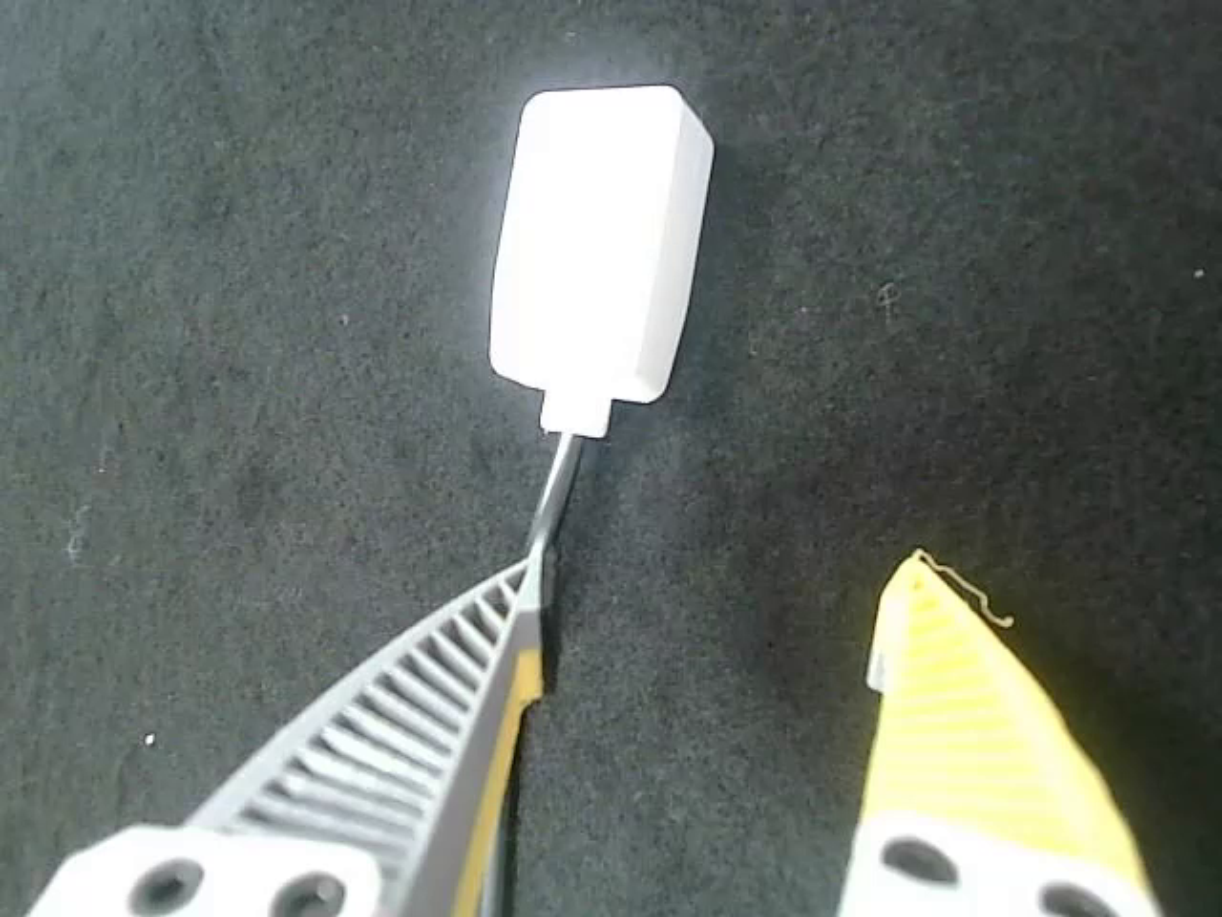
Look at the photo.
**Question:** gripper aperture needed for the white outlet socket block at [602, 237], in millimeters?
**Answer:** Just about 34 mm.

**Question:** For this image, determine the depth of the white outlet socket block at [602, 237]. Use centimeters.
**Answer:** That's 14.2 cm.

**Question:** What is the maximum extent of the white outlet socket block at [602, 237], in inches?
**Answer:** Roughly 2.3 in at its longest.

